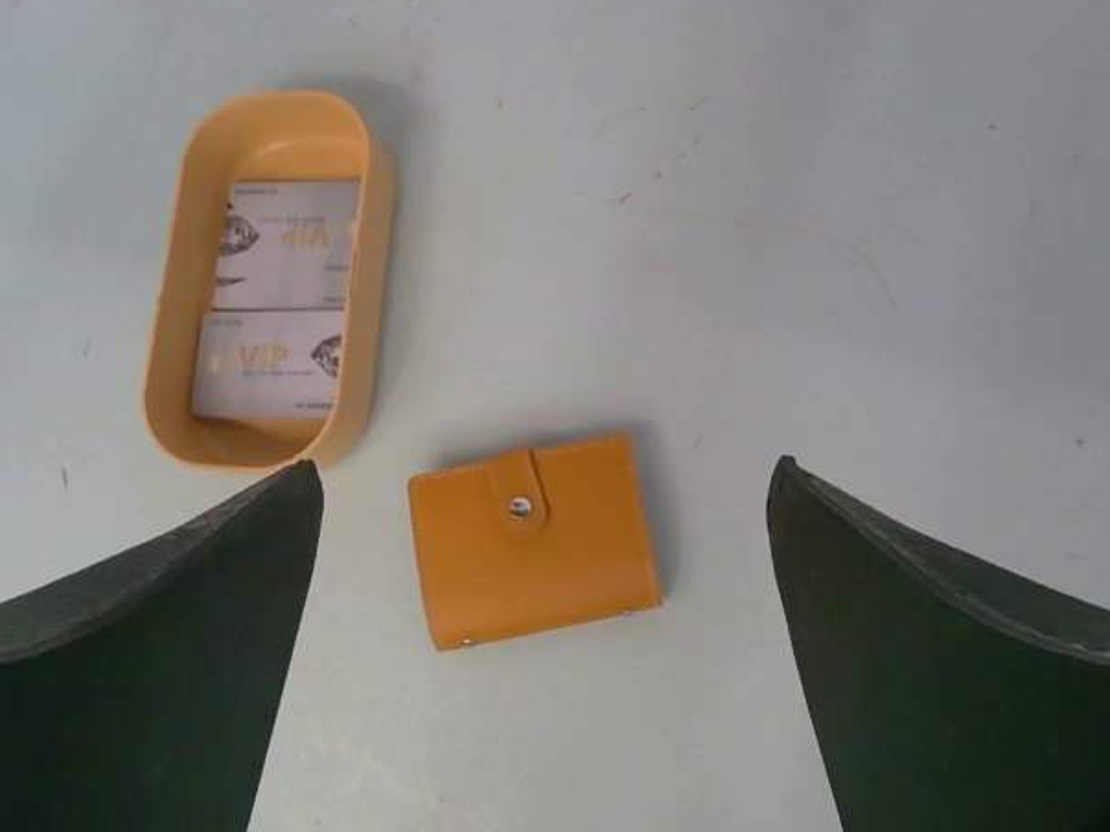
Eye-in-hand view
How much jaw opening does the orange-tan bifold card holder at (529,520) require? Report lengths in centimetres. Approximately 10.1 centimetres
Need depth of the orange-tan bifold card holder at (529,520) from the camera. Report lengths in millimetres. Approximately 344 millimetres
